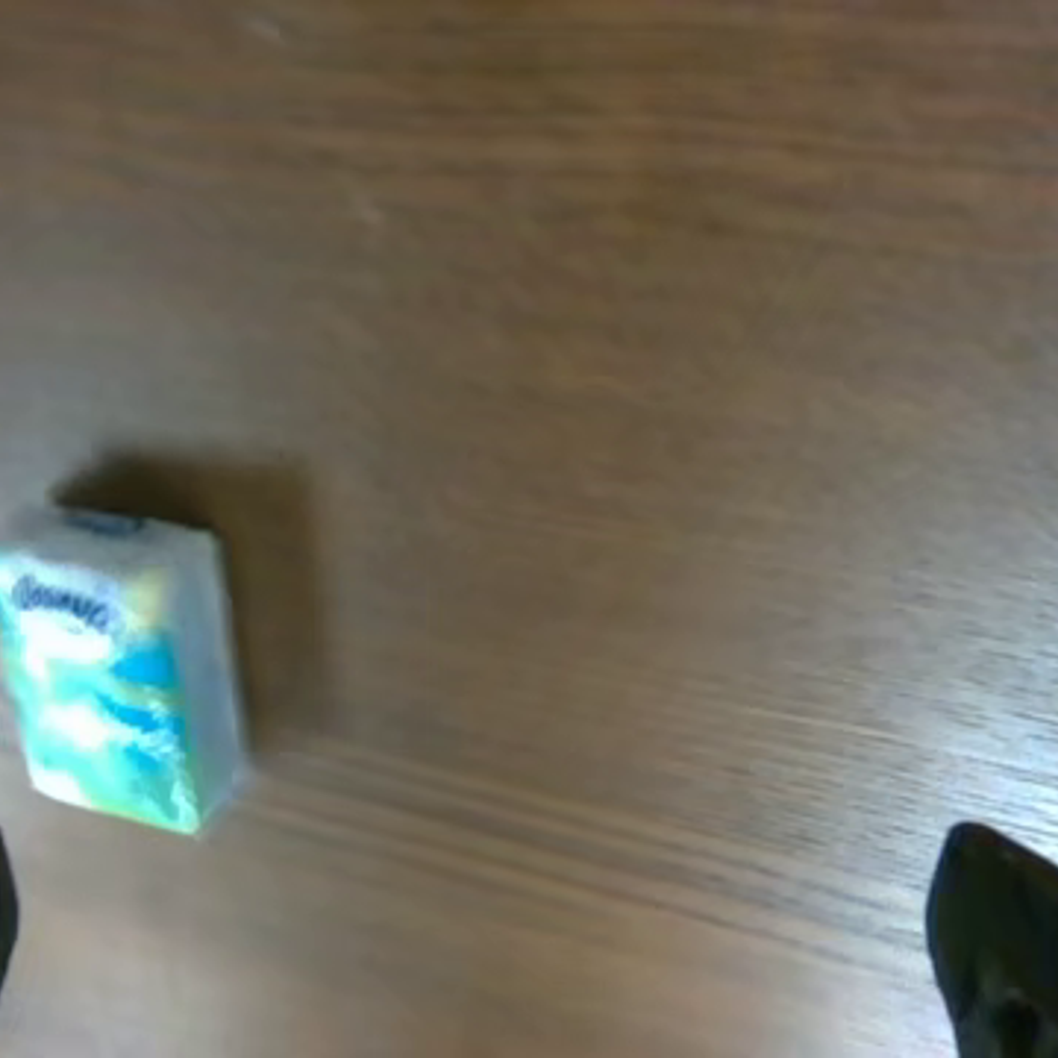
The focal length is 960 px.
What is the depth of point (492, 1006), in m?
0.27
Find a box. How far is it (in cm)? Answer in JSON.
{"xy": [104, 589], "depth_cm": 20.8}
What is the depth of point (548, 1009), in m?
0.27
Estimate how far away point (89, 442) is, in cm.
22.6
